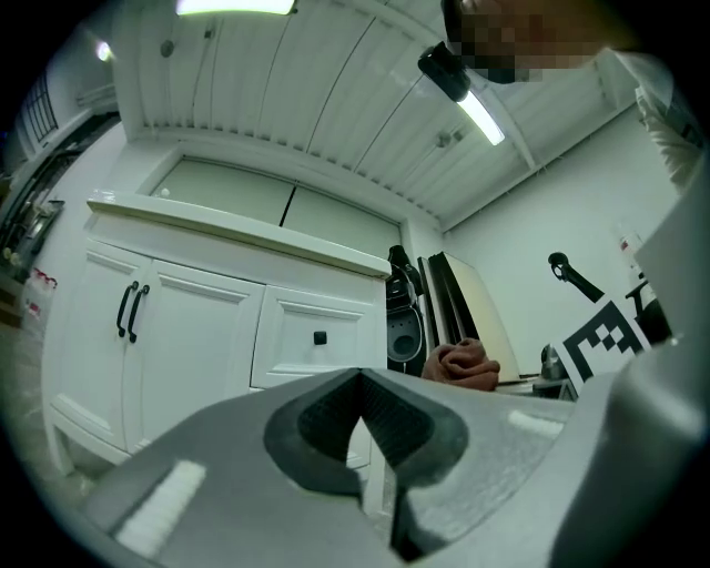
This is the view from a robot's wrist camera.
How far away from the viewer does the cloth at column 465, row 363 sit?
About 0.13 m.
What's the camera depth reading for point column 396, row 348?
Around 1.26 m.
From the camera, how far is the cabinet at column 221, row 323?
0.29 m, roughly.
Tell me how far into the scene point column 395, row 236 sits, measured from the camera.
Estimated at 2.59 m.
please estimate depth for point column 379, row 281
Approximately 0.54 m.
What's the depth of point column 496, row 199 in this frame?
The camera is 2.10 m from point column 496, row 199.
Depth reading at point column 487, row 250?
2.20 m or so.
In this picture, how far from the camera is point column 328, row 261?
I'd estimate 0.45 m.
